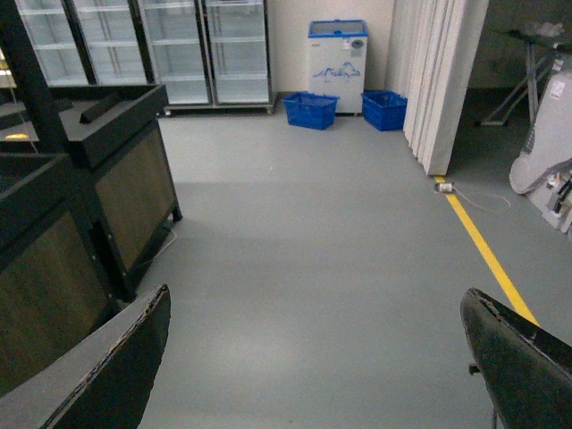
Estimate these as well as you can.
(1) Determine the distance from the surface at x=497, y=370 to the surface at x=512, y=367. Reply in plain English.
Solution: approx 0.2 inches
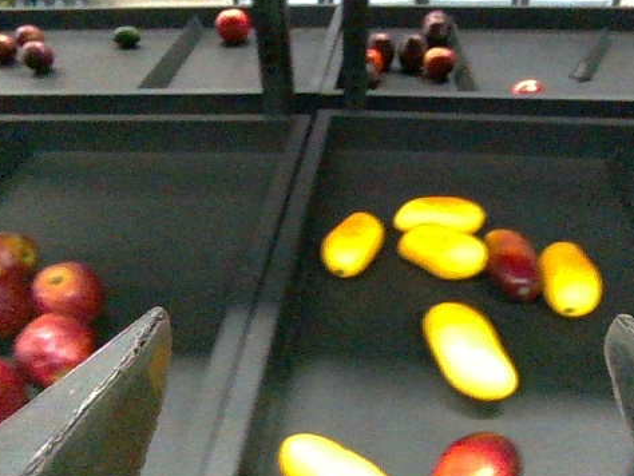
(2) Determine the distance from the surface at x=554, y=324 to the surface at x=133, y=467. Reply in plain English.
Solution: approx 24.4 inches
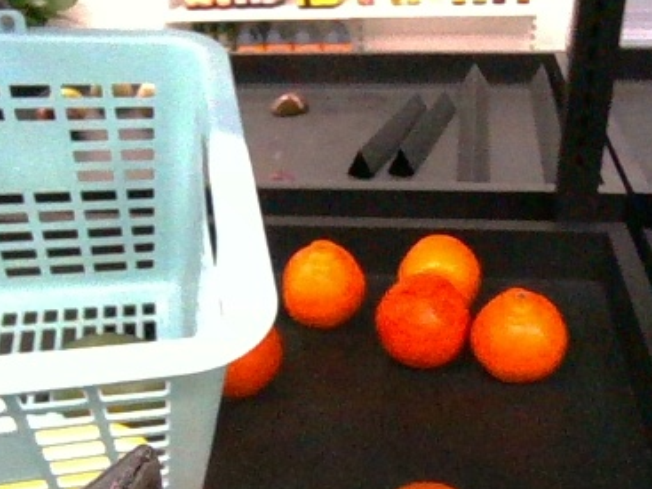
(3) Determine the distance from the surface at x=334, y=303 to the basket near x=20, y=276. Reply in plain English.
Solution: approx 9.4 inches
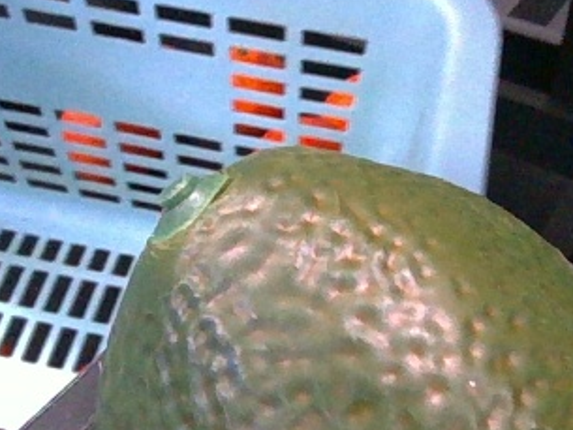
(4) Determine the distance from the surface at x=510, y=327 to the avocado near x=387, y=406. Reply in plain English.
Solution: approx 0.5 inches
